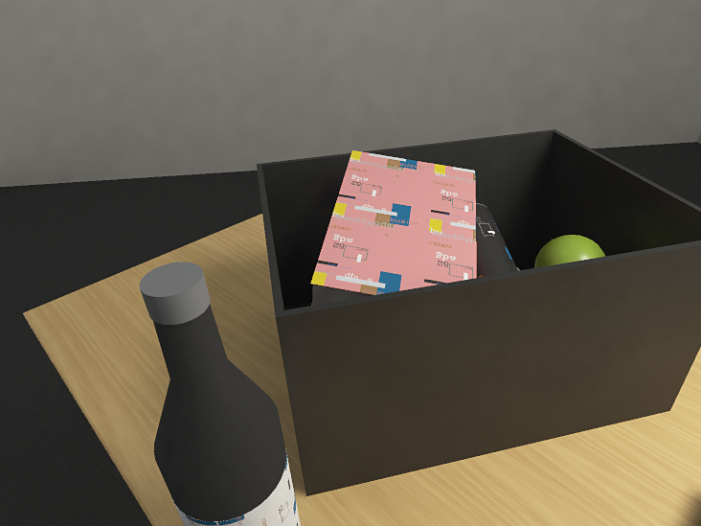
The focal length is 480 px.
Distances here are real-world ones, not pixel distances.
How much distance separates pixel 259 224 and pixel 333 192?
33.9cm

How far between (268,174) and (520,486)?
1.427 ft

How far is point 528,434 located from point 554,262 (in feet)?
0.617

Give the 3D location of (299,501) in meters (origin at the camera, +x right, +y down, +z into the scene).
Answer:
(-0.048, 0.225, 0.452)

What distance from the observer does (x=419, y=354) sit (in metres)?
0.386

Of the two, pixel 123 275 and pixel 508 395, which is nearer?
pixel 508 395

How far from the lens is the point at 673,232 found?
18.38 inches

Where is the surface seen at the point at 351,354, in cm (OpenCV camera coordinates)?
(0.1, 7.0, 37.0)

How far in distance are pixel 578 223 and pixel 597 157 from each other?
0.091m

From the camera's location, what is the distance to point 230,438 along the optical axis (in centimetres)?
26.8

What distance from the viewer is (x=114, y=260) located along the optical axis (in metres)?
2.652

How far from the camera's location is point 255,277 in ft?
2.526

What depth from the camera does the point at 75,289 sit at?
243.0 cm

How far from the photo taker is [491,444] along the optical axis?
475mm

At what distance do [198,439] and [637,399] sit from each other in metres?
0.443

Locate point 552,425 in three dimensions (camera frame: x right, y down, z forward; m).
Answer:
(0.205, 0.165, 0.481)

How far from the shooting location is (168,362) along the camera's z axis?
252mm

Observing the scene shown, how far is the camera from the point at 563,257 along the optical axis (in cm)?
52.5

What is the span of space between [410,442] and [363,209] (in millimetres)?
229
